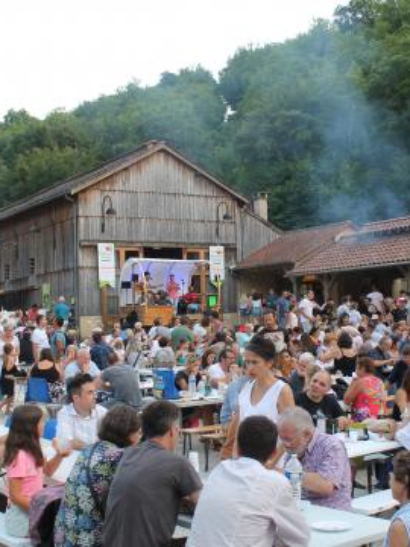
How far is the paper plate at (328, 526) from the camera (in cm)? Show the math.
Opposite edges: (310, 526), (350, 526)
Physical size ≈ 21.9 cm
Size in pixels = 350 - 310 = 40 px
Focal length ≈ 820 px
Depth = focal length * physical size / size in pixels = 820 * 21.9 / 40 = 448.9 cm
